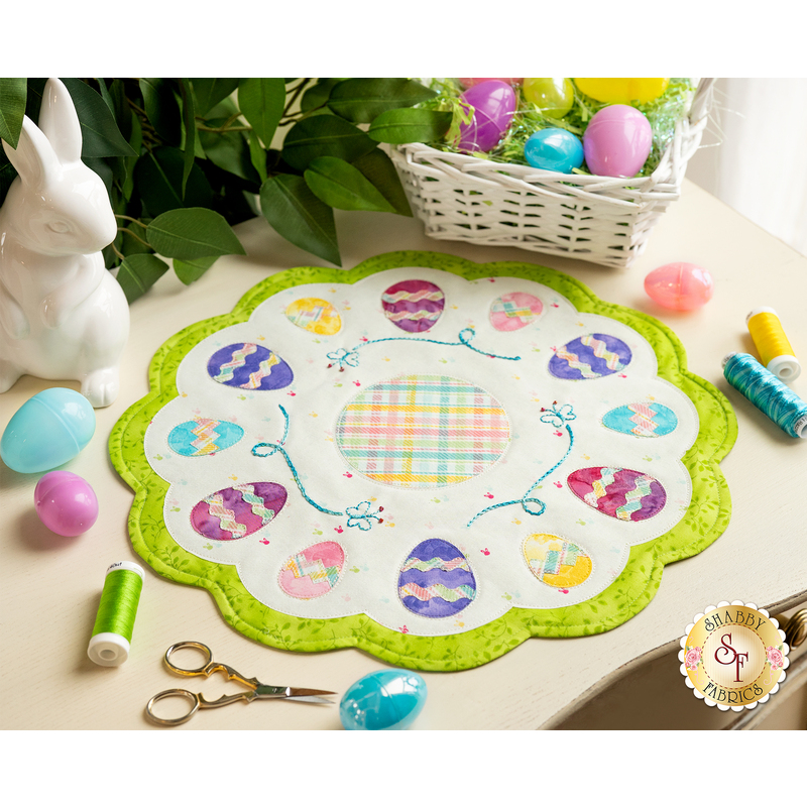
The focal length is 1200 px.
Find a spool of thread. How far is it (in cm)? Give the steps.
Location: (116, 614)
Edge pixels: (104, 666), (128, 563)
Span in the image = √((128 − 104)² + (666 − 563)²) = 106 px
True span ≈ 6.4 cm
Distance from the camera = focal length × true span ÷ span in the image = 1200 × 6.4 ÷ 106 = 72.5 cm
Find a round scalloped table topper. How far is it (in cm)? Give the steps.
Location: (423, 459)
Edge pixels: (115, 459), (730, 444)
Span in the image = √((730 − 115)² + (459 − 444)²) = 615 px
True span ≈ 42.6 cm
Distance from the camera = focal length × true span ÷ span in the image = 1200 × 42.6 ÷ 615 = 83.1 cm
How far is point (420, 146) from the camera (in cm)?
92.9
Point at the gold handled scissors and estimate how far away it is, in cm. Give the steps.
Location: (224, 698)
Edge pixels: (151, 698), (333, 692)
Span in the image = √((333 − 151)² + (698 − 692)²) = 182 px
True span ≈ 10.7 cm
Distance from the camera = focal length × true span ÷ span in the image = 1200 × 10.7 ÷ 182 = 70.5 cm
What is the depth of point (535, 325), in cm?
93.0
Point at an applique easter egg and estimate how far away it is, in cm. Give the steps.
Location: (618, 492)
Edge pixels: (566, 480), (665, 502)
Span in the image = √((665 − 566)² + (502 − 480)²) = 101 px
True span ≈ 6.8 cm
Distance from the camera = focal length × true span ÷ span in the image = 1200 × 6.8 ÷ 101 = 80.8 cm
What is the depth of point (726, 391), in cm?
87.2
